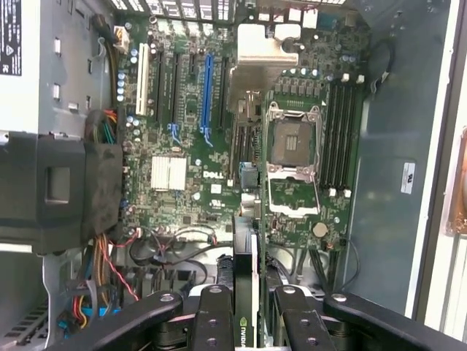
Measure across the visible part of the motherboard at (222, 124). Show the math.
Actual size ~ 30.4 cm
Opposite edges: (126, 119), (358, 133)
Size in the image = sqrt((358 - 126)**2 + (133 - 119)**2) = 232 px
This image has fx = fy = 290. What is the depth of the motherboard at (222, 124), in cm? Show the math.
Distance from the camera = focal length * actual size / size in the image = 290 * 30.4 / 232 = 38.0 cm
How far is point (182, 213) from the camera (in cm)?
38.5
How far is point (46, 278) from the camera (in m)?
0.255
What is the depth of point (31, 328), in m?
0.317
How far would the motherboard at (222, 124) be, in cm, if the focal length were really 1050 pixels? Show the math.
Distance from the camera = focal length * actual size / size in the image = 1050 * 30.4 / 232 = 137.6 cm
